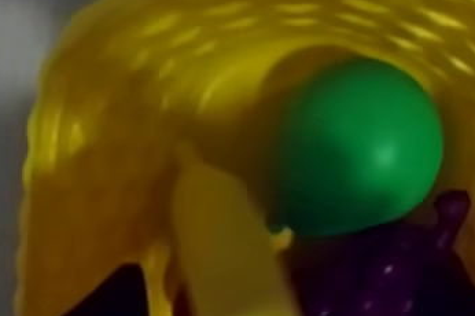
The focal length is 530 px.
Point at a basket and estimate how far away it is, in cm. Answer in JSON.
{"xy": [184, 55], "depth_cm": 20.7}
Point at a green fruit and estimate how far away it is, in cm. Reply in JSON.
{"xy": [360, 143], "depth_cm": 20.4}
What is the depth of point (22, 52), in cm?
26.5
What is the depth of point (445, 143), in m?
0.222
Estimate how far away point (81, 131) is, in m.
0.182
